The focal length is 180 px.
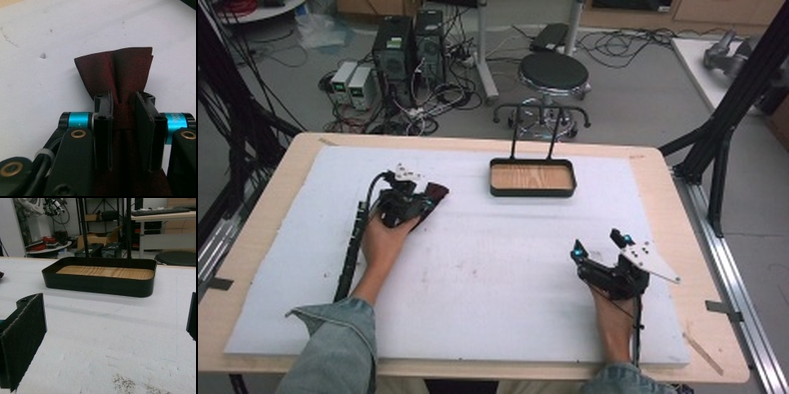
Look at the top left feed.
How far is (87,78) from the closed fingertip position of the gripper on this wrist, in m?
0.03

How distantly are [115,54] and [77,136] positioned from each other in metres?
0.07

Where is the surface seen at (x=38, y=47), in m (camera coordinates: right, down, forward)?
(-0.053, -0.046, 0.163)

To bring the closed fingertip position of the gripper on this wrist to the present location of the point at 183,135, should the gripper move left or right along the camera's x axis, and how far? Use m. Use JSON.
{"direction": "right", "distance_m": 0.019}

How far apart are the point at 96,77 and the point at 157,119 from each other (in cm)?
5.4

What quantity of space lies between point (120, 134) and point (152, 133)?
2.3 centimetres

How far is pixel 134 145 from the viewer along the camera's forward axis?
0.09 metres

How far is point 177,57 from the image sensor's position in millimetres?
151

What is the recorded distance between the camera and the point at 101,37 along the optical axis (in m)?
0.17

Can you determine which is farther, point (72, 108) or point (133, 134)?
point (72, 108)

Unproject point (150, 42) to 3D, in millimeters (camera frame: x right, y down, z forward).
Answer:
(49, -52, 161)

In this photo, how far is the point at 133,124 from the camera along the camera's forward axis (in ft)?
0.31

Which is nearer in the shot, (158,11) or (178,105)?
(178,105)

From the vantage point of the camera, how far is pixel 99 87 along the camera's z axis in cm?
11.2

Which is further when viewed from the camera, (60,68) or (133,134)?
(60,68)

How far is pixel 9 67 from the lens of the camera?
0.15 meters

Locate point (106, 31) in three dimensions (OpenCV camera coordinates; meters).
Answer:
(0.009, -0.064, 0.171)

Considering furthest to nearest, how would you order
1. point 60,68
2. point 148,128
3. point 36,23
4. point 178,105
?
point 36,23 → point 60,68 → point 178,105 → point 148,128

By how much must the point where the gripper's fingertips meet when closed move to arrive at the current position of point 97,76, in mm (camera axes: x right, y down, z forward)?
(-15, -21, 2)

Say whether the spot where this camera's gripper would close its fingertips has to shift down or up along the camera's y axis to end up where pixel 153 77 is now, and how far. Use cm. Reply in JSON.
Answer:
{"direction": "up", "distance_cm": 2.4}

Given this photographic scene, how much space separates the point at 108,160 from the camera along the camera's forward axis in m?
0.08

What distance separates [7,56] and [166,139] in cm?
14.8

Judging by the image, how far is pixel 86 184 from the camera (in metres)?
0.05

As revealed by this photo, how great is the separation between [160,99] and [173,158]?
0.217ft

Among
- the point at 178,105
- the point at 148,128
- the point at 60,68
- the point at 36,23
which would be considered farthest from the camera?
the point at 36,23

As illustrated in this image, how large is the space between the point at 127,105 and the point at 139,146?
0.03 meters

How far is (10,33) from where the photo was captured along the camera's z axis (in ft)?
0.57
